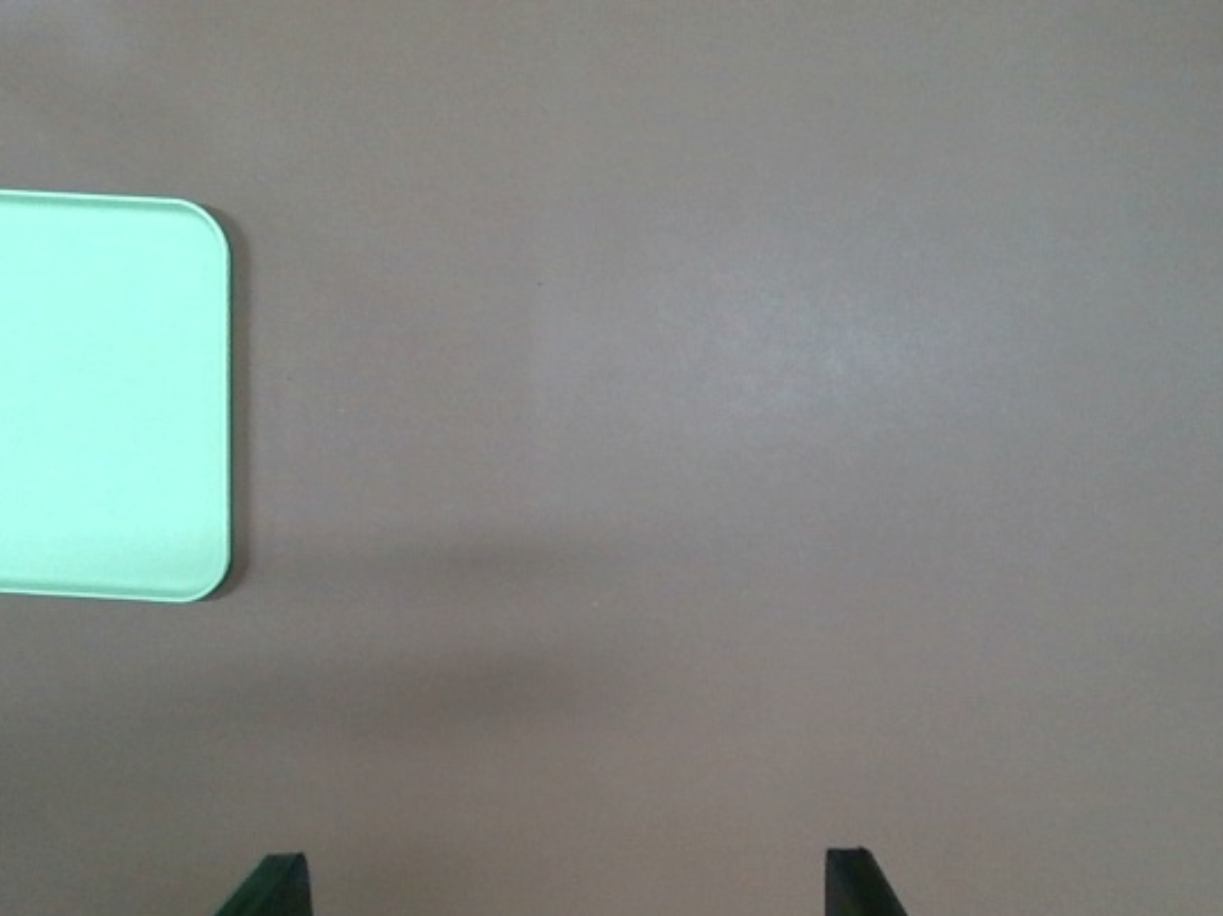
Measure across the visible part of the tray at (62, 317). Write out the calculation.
True size: about 26.7 cm
Opposite edges: (64, 195), (64, 593)
Size in pixels = 593 - 195 = 398 px
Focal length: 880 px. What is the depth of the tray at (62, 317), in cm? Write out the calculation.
Depth = focal length * true size / size in pixels = 880 * 26.7 / 398 = 59.0 cm
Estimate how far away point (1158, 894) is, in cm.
62.2
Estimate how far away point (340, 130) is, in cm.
56.3
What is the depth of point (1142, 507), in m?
0.58
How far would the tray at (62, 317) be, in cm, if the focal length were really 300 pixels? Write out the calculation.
Depth = focal length * true size / size in pixels = 300 * 26.7 / 398 = 20.1 cm
